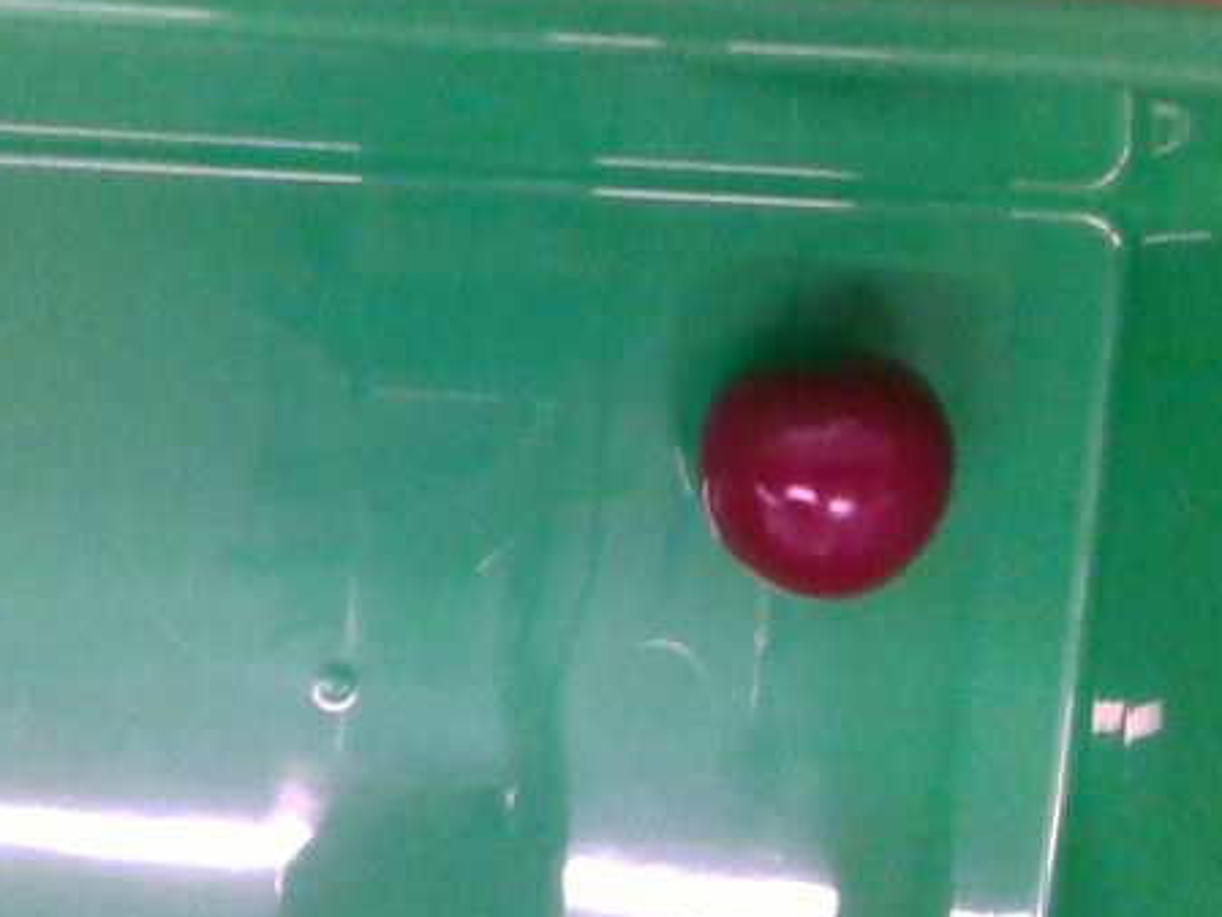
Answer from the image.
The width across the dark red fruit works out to 5.0 cm.
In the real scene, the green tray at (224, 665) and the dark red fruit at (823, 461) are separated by 14.3 cm, point to point.
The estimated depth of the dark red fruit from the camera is 33.0 cm.
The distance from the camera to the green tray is 37.5 cm.
